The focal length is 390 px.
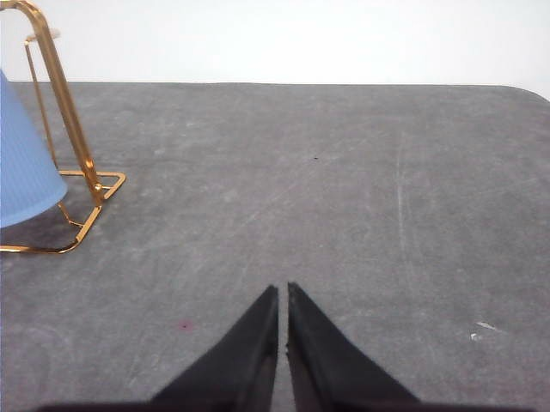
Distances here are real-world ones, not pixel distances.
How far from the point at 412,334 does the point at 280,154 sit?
0.267 m

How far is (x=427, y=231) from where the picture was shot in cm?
33.6

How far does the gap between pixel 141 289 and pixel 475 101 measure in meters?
0.570

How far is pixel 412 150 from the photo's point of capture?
0.469 m

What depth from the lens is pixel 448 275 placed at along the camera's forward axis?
293 mm

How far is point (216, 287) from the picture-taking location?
0.922 feet

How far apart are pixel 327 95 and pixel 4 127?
476 millimetres

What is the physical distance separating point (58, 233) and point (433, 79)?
2.013ft

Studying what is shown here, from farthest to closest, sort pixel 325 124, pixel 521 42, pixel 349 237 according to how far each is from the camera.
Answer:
pixel 521 42, pixel 325 124, pixel 349 237

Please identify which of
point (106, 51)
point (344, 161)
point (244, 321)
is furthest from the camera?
point (106, 51)

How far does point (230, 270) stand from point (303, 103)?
0.383 metres

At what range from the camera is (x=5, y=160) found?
10.20 inches

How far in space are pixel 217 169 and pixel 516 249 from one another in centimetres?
29.3

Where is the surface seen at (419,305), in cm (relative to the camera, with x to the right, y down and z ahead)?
(9.4, 6.9, 26.8)

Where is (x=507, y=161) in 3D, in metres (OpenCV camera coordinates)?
(0.255, -0.049, 0.443)

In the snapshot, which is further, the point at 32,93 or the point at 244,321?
the point at 32,93

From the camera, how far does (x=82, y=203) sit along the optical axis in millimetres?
371

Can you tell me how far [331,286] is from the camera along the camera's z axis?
282mm

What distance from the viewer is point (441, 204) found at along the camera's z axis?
37.1cm

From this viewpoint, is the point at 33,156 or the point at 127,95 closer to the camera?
the point at 33,156

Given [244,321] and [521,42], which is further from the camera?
[521,42]

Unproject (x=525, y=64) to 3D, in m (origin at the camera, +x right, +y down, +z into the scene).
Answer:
(0.405, -0.234, 0.649)

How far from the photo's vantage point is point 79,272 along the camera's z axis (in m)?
0.293
